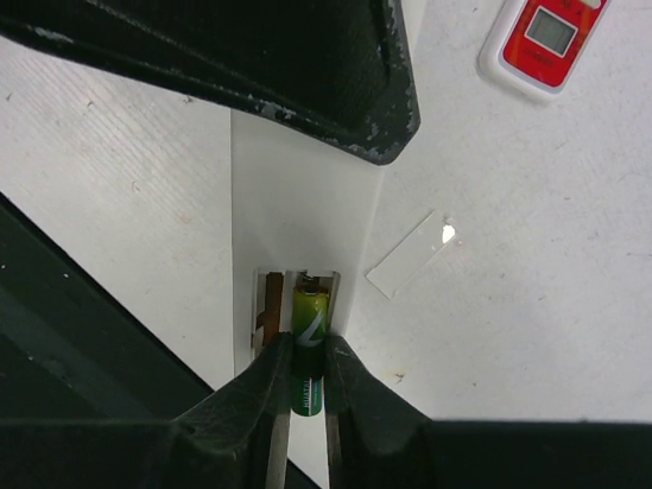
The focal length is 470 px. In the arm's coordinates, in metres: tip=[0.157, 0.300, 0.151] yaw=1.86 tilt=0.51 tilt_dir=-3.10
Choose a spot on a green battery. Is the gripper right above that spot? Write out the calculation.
Green battery: at (311, 297)
Spot straight below the gripper: (306, 342)
Offset right in the image: about 0.000 m
Offset up in the image: about 0.019 m
Image right, in the arm's axes = (cos(yaw), sin(yaw)) = (cos(1.86), sin(1.86)) = (-0.285, 0.958)
Image up, in the arm's axes = (-sin(yaw), cos(yaw)) = (-0.958, -0.285)
Move = offset right * image right + offset up * image up = 0.000 * (-0.285, 0.958) + 0.019 * (-0.958, -0.285) = (-0.018, -0.005) m
Target = tip + move = (0.157, 0.300) + (-0.018, -0.005) = (0.139, 0.295) m
Distance to move = sqrt((-0.018)^2 + (-0.005)^2) = 0.019 m
Lined up (within 0.02 m)? 0.019 < 0.02, so yes
